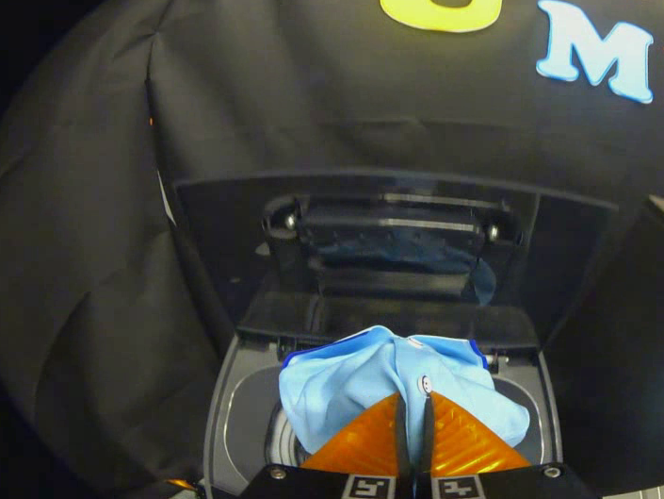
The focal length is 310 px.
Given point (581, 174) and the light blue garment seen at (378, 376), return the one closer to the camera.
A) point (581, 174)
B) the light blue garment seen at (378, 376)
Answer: B
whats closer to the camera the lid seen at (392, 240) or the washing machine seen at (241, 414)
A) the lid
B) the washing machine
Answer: A
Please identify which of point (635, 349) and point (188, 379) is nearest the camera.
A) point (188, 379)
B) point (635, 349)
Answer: B
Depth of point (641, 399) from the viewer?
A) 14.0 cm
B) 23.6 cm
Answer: A
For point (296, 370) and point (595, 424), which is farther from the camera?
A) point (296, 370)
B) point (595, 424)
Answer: B
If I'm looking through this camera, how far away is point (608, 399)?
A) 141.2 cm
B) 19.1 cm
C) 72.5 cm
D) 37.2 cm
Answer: B
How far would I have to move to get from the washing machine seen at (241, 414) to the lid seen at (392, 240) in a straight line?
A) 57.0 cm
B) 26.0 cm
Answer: B
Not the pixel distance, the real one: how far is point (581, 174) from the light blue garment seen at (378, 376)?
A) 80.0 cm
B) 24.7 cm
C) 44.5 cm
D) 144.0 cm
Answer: A
